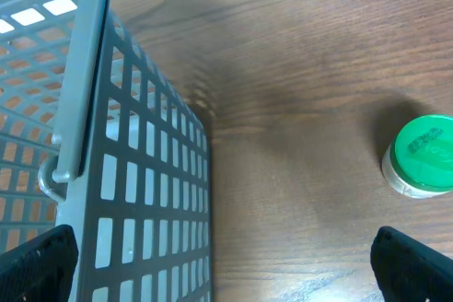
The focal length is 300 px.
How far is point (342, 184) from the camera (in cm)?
34.9
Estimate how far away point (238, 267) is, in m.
0.363
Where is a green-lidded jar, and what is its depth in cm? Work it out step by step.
Location: (435, 156)
Endpoints: (415, 118), (447, 191)
Span in the image = √((447 - 415)² + (191 - 118)²) = 80 px
Actual span ≈ 6.6 cm
Distance from the camera = focal length · actual span / span in the image = 300 · 6.6 / 80 = 24.8 cm
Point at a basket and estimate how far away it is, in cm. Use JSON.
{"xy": [68, 144], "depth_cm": 12.9}
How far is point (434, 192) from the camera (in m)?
0.259
